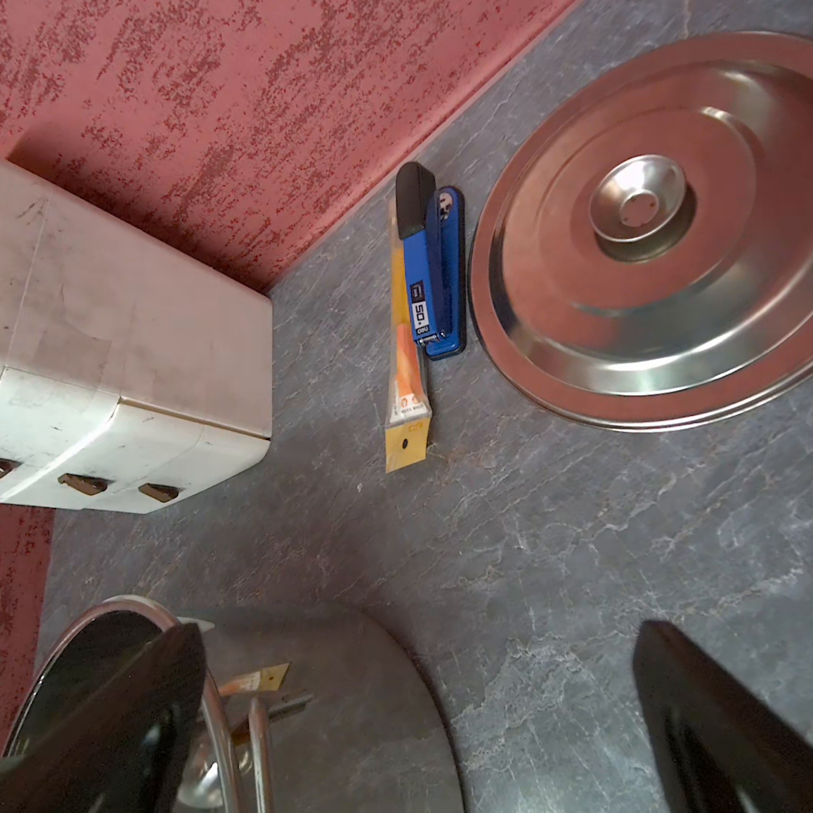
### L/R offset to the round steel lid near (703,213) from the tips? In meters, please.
right: 0.173 m

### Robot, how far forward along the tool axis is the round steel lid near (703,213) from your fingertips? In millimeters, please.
about 236 mm

